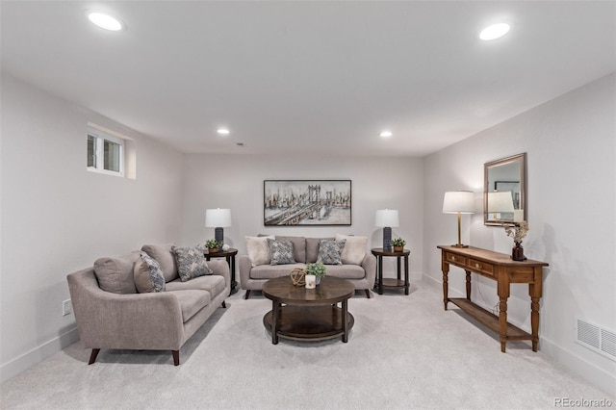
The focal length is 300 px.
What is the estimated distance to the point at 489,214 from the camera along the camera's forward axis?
3.72 metres

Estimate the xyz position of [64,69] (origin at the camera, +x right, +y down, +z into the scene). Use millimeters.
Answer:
(-1827, -1013, 2281)

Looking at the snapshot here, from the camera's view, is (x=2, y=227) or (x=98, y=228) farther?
(x=98, y=228)

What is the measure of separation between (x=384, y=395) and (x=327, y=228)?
3.68m

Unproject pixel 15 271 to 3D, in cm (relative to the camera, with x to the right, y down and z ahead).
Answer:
(-233, 53, 243)

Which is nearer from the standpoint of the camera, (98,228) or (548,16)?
(548,16)

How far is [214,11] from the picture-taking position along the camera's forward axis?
62.4 inches

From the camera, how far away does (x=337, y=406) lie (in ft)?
6.69

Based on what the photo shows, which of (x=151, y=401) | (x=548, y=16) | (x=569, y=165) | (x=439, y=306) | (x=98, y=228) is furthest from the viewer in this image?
(x=439, y=306)

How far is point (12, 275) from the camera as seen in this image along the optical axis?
240cm

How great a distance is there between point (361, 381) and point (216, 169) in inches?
174

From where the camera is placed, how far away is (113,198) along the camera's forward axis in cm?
361

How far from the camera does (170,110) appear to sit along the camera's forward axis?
3174mm

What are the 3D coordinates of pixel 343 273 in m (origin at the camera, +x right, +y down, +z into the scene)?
(0.52, 1.02, 4.52)

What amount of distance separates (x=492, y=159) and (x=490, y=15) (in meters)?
2.48

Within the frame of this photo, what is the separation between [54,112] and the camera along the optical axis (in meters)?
2.80

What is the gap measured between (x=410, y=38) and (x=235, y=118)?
219cm

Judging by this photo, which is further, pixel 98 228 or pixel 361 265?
pixel 361 265

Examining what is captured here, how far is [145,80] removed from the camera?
96.0 inches

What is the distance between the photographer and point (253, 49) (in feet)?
6.46

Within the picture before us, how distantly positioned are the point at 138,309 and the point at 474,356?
295 cm

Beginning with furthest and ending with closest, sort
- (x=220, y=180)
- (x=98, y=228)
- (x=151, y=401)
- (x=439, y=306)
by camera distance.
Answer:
(x=220, y=180) → (x=439, y=306) → (x=98, y=228) → (x=151, y=401)

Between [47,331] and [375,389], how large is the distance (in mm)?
2872
